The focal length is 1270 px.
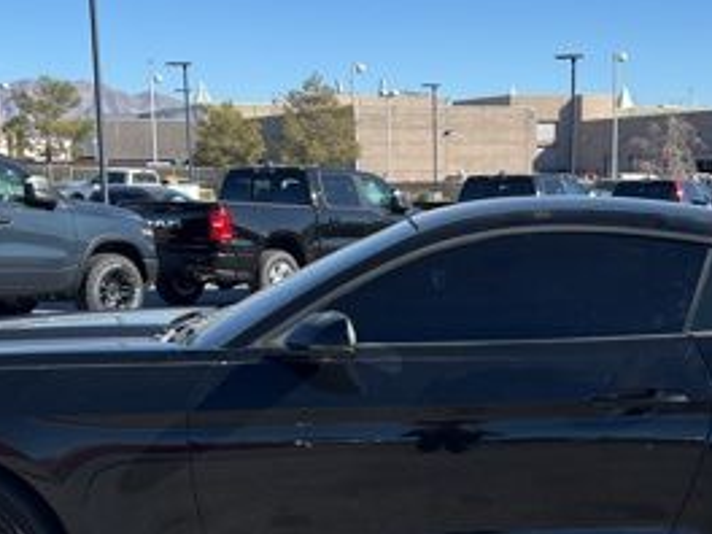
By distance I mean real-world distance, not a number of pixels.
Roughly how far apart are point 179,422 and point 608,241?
1425 mm

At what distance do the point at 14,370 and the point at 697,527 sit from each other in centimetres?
211

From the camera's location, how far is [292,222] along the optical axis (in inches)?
655

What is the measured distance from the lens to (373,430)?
12.3 ft

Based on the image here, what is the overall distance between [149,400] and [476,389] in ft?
3.18

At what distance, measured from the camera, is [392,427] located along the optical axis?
3.74 metres

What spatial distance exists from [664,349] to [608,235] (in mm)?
410

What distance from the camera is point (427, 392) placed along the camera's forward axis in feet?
12.3

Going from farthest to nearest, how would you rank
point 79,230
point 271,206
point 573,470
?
point 271,206
point 79,230
point 573,470

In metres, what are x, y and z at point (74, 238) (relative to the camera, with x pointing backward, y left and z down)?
(-13.54, 2.89, -0.27)

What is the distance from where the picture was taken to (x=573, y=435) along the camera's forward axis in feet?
12.2

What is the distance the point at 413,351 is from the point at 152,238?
11173mm

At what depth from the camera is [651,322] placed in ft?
12.6

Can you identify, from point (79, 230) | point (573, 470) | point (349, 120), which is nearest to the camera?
point (573, 470)

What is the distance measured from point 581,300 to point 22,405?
171 centimetres

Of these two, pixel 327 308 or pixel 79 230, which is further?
pixel 79 230

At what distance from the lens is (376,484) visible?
374 centimetres

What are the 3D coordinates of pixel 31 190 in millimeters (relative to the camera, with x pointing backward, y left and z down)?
(-13031, 3181, -730)

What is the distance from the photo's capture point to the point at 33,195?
13.0 meters

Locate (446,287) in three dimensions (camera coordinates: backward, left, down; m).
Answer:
(-3.92, -0.28, 0.06)

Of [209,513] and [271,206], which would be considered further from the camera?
[271,206]

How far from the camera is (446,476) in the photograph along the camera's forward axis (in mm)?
3727

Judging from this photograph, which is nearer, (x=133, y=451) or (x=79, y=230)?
(x=133, y=451)
